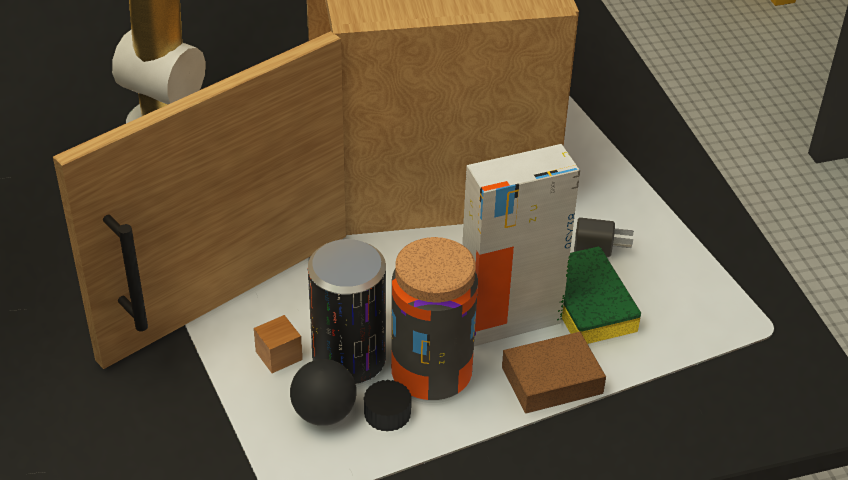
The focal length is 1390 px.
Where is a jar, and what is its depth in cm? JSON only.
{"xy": [433, 317], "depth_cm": 114.0}
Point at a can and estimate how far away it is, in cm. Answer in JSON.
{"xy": [349, 306], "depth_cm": 115.7}
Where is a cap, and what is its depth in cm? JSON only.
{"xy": [387, 405], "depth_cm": 118.6}
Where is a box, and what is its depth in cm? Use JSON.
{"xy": [553, 372], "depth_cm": 121.2}
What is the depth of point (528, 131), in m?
1.320
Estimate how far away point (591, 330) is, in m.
1.259
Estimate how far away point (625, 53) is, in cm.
161.5
